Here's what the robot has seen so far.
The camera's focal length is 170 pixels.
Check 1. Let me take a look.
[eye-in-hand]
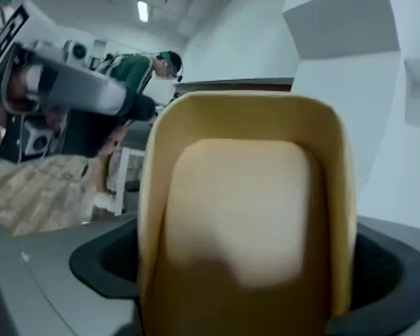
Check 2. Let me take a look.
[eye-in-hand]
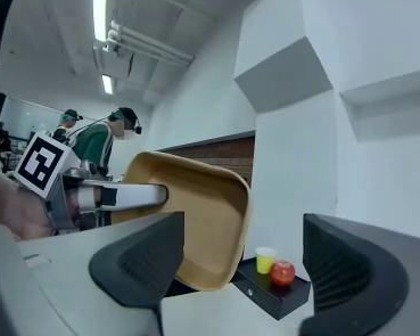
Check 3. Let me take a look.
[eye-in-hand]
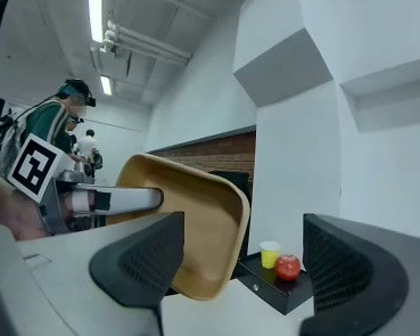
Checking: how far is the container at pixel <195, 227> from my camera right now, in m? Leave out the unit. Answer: 0.203
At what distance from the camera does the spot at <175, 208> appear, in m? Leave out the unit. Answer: 0.220
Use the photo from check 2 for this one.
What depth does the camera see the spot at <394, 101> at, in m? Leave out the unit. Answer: 0.356
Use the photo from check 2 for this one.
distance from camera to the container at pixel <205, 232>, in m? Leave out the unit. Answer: 0.198
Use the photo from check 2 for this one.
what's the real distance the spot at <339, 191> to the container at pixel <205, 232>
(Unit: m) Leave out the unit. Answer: 0.446
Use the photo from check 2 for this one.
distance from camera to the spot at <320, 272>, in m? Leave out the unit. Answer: 0.073
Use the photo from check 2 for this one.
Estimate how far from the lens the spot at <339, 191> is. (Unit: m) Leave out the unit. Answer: 0.427
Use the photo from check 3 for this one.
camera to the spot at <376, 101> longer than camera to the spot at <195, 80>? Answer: no
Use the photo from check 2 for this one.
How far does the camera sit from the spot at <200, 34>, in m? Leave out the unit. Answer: 2.105
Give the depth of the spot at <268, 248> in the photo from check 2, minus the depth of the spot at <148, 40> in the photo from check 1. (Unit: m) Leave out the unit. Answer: -3.309
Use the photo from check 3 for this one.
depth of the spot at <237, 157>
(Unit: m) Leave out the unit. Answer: 1.236
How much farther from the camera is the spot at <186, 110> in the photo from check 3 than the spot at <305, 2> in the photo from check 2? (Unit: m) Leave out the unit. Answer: 1.672
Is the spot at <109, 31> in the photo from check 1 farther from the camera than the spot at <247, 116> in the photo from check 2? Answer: yes
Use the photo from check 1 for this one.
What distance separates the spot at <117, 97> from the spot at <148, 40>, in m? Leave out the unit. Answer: 5.373
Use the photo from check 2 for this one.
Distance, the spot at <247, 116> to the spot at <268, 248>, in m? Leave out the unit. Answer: 0.703
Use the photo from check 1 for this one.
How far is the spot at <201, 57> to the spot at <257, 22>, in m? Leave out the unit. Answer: 1.509
